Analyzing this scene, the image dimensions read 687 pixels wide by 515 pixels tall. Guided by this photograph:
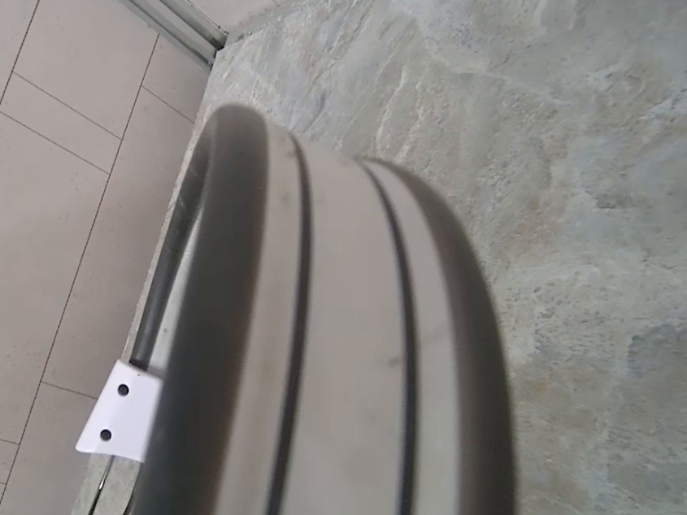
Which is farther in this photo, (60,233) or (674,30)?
(60,233)

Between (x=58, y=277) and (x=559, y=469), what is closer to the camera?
(x=559, y=469)

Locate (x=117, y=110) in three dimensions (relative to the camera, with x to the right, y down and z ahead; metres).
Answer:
(-0.236, -0.144, 0.543)

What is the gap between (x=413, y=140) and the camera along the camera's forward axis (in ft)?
1.190

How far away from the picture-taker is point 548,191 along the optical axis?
29.9cm

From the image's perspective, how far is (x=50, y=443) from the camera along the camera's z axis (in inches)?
18.90

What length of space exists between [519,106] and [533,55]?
2.8 cm

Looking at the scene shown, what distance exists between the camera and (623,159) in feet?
0.934

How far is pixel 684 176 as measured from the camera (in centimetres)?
26.8

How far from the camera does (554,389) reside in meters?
0.261

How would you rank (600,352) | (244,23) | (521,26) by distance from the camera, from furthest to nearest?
(244,23), (521,26), (600,352)

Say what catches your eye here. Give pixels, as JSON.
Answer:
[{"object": "band", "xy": [332, 378]}]

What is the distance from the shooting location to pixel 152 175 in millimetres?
573

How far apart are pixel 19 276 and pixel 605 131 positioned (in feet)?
1.492

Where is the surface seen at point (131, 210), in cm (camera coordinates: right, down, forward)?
(-22.7, -4.6, 55.4)

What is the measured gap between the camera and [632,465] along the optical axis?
23.5 cm

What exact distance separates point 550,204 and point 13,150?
439mm
